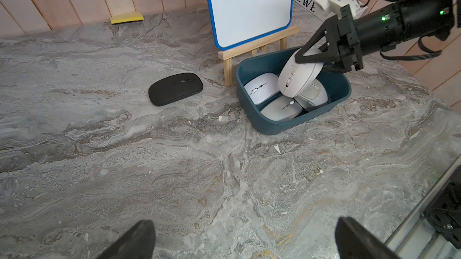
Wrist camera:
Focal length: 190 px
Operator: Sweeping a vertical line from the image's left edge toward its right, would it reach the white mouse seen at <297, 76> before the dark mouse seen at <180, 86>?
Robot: no
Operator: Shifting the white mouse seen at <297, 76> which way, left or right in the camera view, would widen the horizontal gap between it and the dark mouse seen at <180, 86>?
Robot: right
